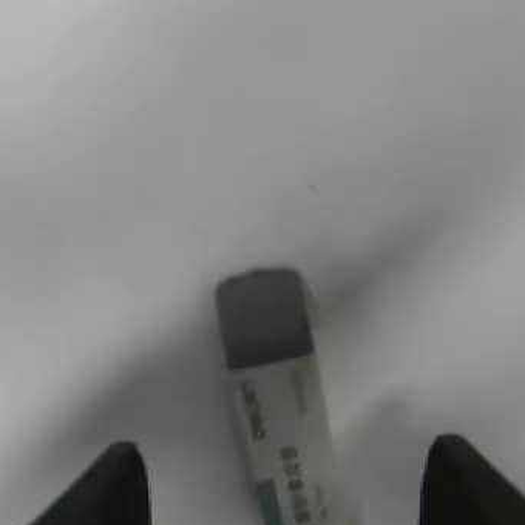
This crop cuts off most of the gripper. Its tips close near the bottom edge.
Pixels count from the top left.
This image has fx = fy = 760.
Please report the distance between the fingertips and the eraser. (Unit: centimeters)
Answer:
~2.0 cm
